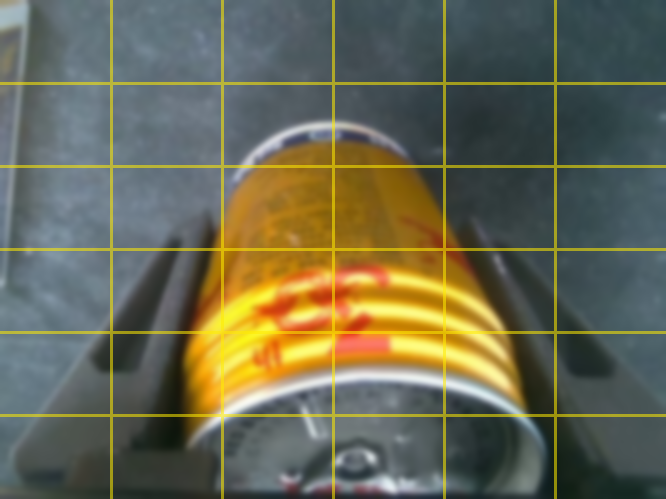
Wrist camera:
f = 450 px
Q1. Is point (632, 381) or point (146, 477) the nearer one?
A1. Depth-wise, of point (632, 381) and point (146, 477), the nearer is point (146, 477).

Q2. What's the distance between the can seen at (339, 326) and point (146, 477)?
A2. Taking depth into account, the can seen at (339, 326) and point (146, 477) are 36 mm apart.

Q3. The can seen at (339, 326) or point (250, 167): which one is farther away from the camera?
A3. As for the can seen at (339, 326) and point (250, 167), the farther away is point (250, 167).

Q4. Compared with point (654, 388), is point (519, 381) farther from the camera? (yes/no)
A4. No.

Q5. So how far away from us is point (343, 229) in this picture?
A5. Point (343, 229) has a depth from the camera of 91 mm.

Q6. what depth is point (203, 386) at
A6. The estimated depth of point (203, 386) from the camera is 78 mm.

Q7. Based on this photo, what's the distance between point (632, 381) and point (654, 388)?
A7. Going straight from point (632, 381) to point (654, 388) covers 153 mm.

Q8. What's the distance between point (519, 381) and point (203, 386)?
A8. A straight line from point (519, 381) to point (203, 386) would be 59 mm long.

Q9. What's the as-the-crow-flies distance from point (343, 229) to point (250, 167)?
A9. Going straight from point (343, 229) to point (250, 167) covers 44 mm.

